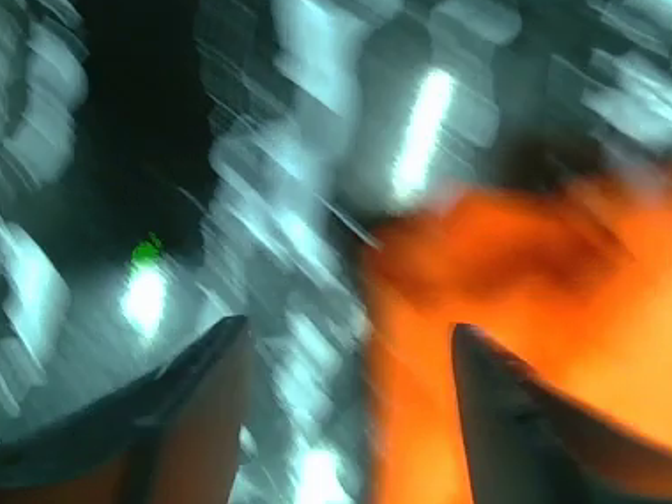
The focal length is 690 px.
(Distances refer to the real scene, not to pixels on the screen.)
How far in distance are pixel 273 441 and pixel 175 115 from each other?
97 millimetres

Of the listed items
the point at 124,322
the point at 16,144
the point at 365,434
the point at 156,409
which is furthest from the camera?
the point at 365,434

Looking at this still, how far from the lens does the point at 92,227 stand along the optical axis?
144 millimetres

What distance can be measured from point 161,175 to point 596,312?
10.9 cm

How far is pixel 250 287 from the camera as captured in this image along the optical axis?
0.165m

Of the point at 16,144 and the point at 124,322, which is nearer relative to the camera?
the point at 16,144

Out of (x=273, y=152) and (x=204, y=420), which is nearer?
(x=204, y=420)

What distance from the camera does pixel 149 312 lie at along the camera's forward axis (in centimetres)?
15.8

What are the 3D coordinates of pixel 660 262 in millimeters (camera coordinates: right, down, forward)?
(83, 3, 172)

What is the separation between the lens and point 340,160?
157 millimetres

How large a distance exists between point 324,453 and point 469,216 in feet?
0.269

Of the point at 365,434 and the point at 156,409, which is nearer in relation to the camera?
the point at 156,409

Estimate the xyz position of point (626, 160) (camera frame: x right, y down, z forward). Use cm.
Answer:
(8.1, -2.5, 18.8)

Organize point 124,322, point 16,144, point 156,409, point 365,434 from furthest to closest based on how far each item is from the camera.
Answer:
point 365,434 > point 124,322 > point 16,144 > point 156,409

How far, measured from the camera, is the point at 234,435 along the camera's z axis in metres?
0.133

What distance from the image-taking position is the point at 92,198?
0.141m

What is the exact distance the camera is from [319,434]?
197mm

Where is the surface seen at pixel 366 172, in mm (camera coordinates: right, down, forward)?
(7, -19, 161)

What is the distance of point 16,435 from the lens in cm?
16.2

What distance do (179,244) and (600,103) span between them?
0.111 m

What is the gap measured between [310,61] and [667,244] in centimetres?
10.2

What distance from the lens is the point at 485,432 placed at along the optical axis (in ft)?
0.381

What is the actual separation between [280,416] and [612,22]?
5.20 inches
